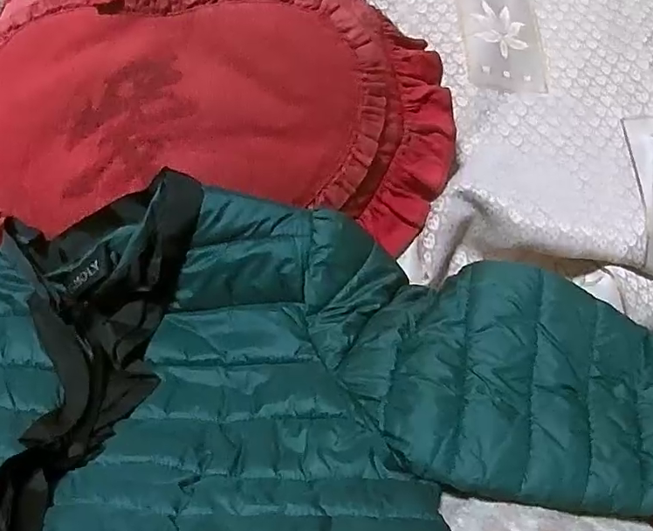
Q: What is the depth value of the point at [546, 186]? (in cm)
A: 43.5
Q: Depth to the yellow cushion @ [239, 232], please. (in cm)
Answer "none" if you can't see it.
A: none
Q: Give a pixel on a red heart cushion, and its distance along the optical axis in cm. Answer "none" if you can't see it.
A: [205, 100], 40.0 cm
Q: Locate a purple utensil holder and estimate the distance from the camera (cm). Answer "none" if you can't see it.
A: none
